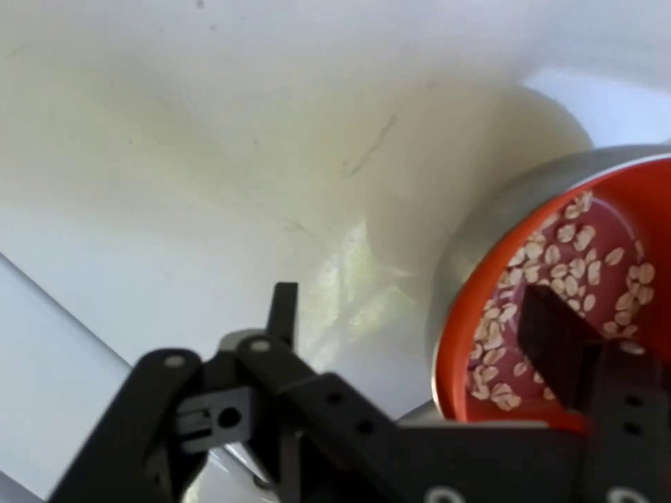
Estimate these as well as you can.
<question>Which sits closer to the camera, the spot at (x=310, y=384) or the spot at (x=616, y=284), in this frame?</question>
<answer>spot at (x=310, y=384)</answer>
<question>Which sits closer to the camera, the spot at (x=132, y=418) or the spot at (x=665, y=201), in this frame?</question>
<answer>spot at (x=132, y=418)</answer>
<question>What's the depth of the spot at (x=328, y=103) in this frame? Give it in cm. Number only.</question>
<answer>18.2</answer>
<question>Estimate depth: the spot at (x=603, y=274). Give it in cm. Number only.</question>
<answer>19.9</answer>
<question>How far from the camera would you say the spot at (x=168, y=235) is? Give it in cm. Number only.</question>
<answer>19.8</answer>
